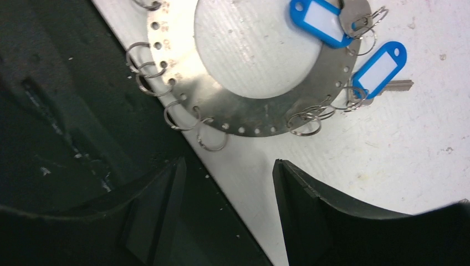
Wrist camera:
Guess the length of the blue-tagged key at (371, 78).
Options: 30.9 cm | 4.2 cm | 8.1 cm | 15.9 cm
4.2 cm
